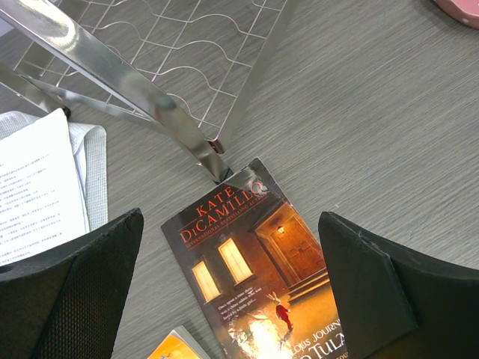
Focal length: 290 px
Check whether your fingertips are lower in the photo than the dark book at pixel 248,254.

no

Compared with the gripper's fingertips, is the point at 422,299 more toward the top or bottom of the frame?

bottom

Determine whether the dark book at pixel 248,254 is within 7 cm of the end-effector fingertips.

no

